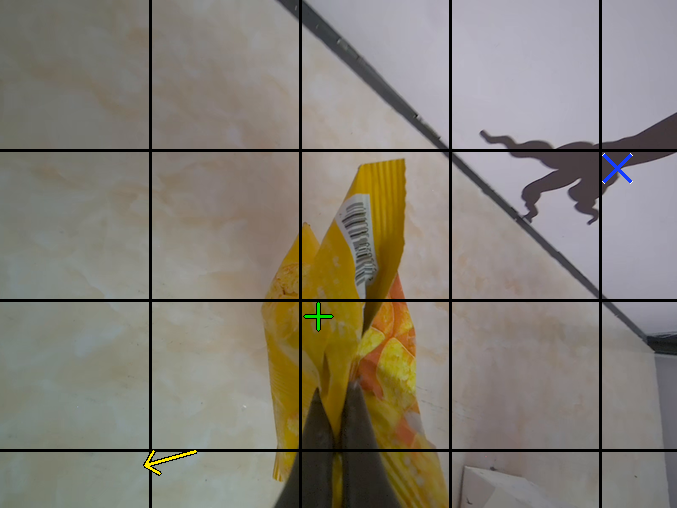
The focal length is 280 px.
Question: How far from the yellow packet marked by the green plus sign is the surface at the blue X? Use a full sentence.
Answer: Measured point to point, the surface at the blue X and the yellow packet marked by the green plus sign are 0.468 metres apart.

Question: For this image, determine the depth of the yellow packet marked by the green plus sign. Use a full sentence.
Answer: The yellow packet marked by the green plus sign lies at roughly 0.085 metres from the camera.

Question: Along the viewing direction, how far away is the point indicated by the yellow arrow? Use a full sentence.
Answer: The photo places the point indicated by the yellow arrow at a depth of 0.161 metres.

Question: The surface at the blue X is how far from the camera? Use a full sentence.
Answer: From the viewpoint of this photo, the surface at the blue X is 0.362 metres away.

